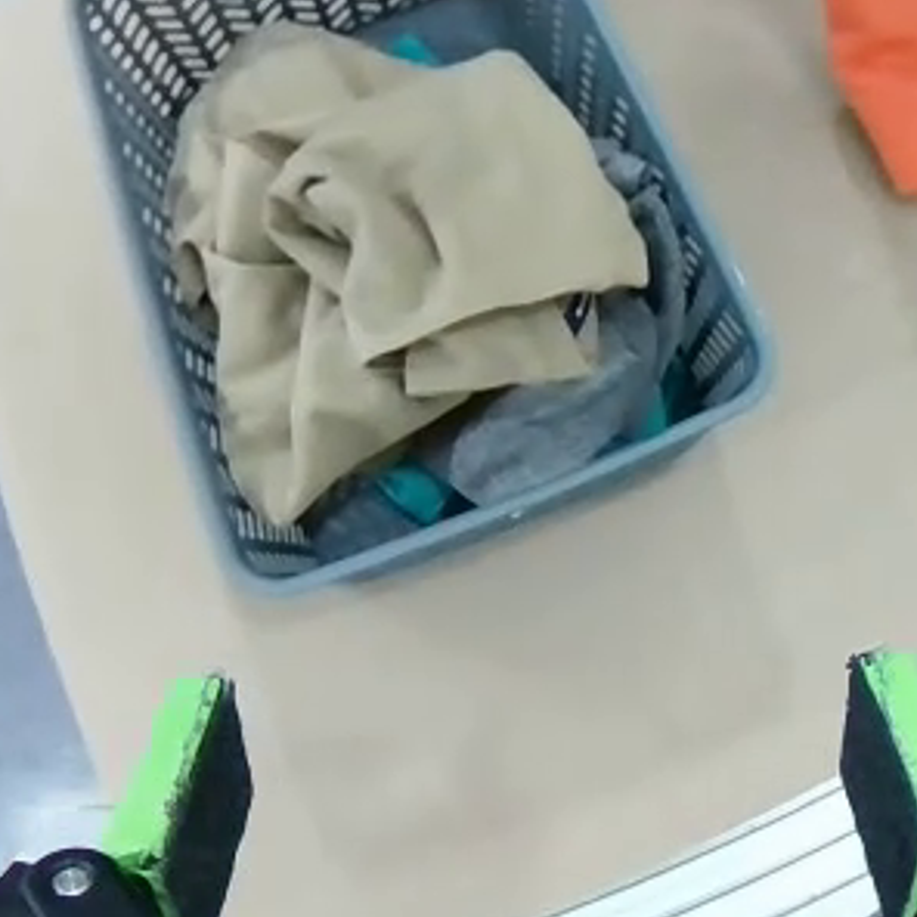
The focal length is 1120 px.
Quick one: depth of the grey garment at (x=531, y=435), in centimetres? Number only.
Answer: 45.9
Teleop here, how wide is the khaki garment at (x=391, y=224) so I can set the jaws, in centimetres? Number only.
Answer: 16.2
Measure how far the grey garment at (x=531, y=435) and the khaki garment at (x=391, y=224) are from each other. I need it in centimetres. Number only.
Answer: 11.3
